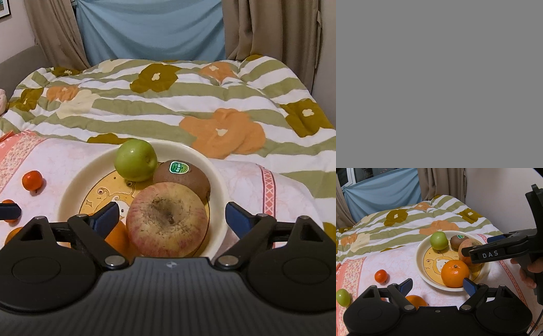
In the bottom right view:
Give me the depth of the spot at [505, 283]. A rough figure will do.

The depth is 21 cm.

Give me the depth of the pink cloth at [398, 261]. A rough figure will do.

The depth is 28 cm.

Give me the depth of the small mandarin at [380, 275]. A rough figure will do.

The depth is 21 cm.

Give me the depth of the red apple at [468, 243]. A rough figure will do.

The depth is 21 cm.

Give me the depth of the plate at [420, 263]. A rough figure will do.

The depth is 24 cm.

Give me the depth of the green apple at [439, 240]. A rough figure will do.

The depth is 26 cm.

